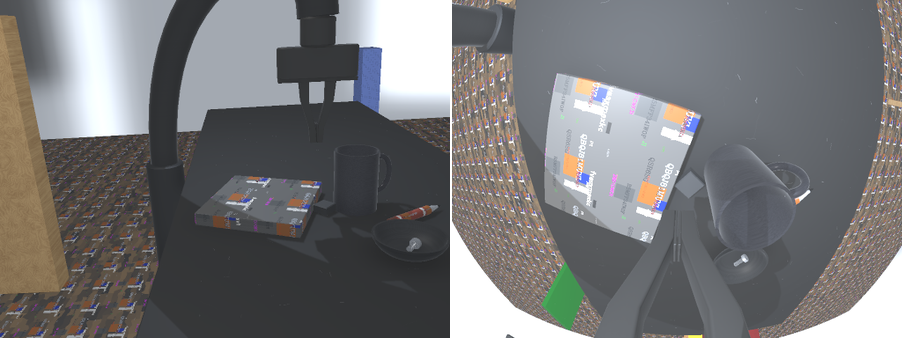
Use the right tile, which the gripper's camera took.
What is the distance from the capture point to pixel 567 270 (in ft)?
4.532

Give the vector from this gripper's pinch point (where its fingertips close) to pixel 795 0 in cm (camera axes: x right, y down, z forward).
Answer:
(15.5, -25.7, 1.8)

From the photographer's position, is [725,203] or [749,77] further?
[749,77]

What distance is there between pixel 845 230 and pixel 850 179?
0.137 meters

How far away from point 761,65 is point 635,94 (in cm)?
15.1

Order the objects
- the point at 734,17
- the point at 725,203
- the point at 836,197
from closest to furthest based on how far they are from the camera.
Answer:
1. the point at 725,203
2. the point at 734,17
3. the point at 836,197

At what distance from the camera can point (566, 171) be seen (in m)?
0.232

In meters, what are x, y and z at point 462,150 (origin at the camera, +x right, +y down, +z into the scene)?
(-2.499, -0.209, 1.231)

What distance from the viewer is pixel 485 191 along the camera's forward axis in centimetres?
141.1

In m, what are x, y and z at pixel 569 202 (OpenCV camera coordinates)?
(-0.158, 0.049, 0.251)

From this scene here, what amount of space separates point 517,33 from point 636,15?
7.85 inches

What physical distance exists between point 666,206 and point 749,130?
153 millimetres

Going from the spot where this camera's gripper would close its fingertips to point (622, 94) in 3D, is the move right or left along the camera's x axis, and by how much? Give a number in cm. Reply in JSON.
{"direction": "left", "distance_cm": 6.0}

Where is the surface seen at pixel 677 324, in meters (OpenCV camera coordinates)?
(0.001, 0.462, 0.444)

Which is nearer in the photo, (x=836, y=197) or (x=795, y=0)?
(x=795, y=0)

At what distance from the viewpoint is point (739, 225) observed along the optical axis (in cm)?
19.8

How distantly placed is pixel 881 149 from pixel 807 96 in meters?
1.943

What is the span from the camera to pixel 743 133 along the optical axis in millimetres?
228

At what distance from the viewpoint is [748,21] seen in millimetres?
173

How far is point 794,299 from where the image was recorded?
394 mm

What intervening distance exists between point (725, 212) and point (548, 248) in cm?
217.0

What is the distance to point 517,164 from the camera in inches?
49.54

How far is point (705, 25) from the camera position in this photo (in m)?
0.179

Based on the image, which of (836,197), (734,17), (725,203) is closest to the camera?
(725,203)

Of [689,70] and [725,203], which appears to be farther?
[689,70]

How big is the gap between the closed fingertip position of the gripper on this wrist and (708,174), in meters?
0.092
